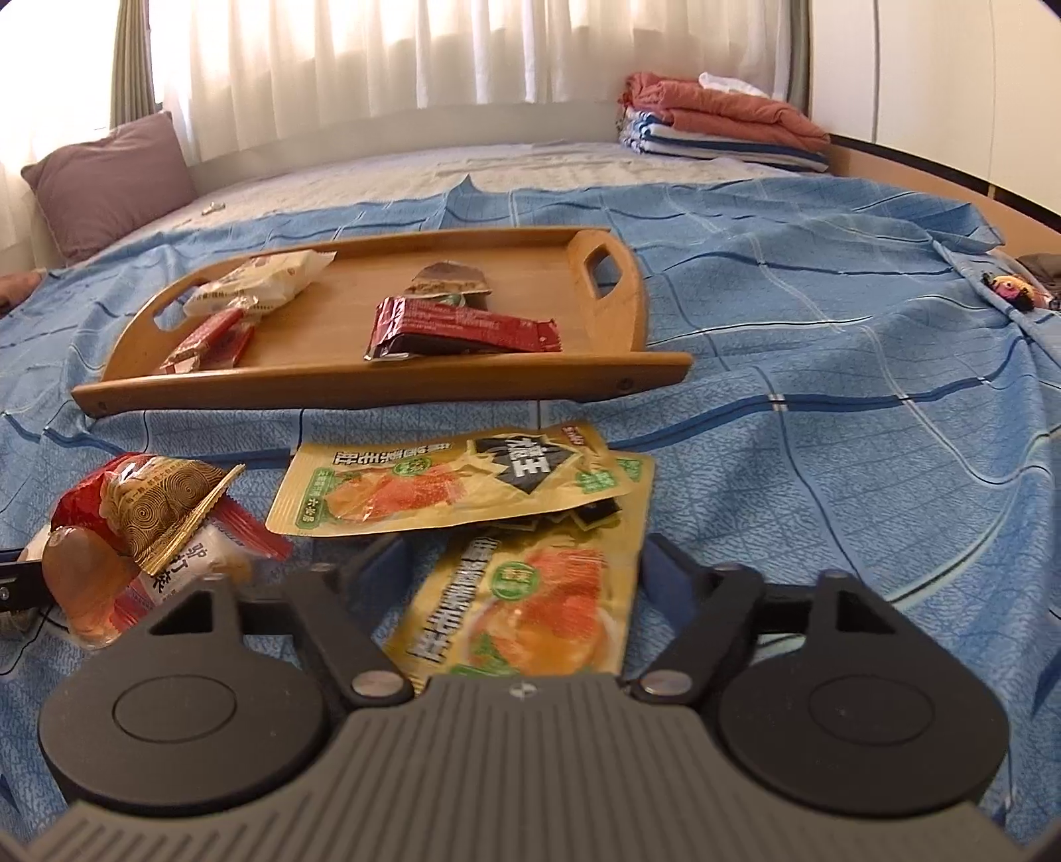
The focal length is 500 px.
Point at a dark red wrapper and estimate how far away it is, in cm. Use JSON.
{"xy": [465, 329], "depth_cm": 22.7}
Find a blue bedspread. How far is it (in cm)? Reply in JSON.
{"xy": [829, 465], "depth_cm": 18.5}
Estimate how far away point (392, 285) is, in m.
0.357
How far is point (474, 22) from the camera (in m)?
1.153
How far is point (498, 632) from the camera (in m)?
0.130
